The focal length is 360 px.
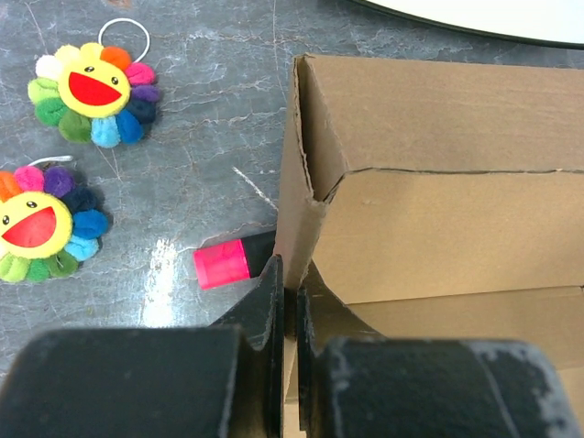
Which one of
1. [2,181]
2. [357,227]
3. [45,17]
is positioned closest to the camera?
[357,227]

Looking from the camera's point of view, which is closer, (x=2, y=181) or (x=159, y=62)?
(x=2, y=181)

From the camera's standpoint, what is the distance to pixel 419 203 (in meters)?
0.182

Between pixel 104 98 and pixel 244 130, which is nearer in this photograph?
pixel 104 98

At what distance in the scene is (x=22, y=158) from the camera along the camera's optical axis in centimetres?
23.0

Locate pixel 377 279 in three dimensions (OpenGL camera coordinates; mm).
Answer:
(55, -40, -232)

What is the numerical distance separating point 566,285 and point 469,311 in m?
0.092

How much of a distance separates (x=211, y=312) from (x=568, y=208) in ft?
0.751

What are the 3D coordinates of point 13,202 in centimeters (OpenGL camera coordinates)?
(-16.3, 1.0, -21.0)

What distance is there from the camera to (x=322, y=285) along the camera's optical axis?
0.363 feet

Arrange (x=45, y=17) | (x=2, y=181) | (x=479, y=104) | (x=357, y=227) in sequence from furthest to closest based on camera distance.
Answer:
1. (x=45, y=17)
2. (x=2, y=181)
3. (x=357, y=227)
4. (x=479, y=104)

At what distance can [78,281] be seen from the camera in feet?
0.762

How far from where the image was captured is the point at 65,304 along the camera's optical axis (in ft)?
0.755

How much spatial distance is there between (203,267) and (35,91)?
0.473ft

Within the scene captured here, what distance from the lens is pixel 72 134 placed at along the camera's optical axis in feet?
0.697

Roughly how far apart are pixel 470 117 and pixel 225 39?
205mm

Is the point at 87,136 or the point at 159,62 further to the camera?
the point at 159,62

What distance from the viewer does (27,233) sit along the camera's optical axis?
0.211 metres

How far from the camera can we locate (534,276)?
0.260 meters

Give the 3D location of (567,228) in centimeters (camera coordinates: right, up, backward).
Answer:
(17.1, -0.6, -21.8)

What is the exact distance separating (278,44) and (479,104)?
0.621 ft

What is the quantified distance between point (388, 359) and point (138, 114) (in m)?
0.234

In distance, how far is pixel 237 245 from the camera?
235mm
